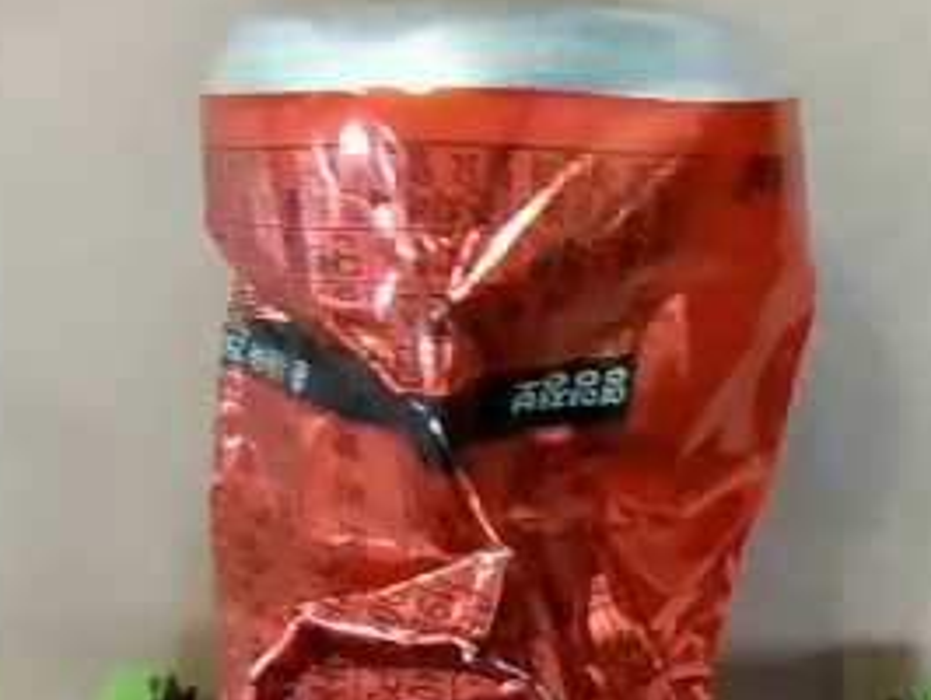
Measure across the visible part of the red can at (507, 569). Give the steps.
Actual size ~ 4.5 cm
Endpoints: (215, 577), (737, 564)
Size in the image = sqrt((737 - 215)**2 + (577 - 564)**2) = 522 px
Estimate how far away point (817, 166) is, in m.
0.13
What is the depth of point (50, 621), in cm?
14.8
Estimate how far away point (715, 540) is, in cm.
10.4
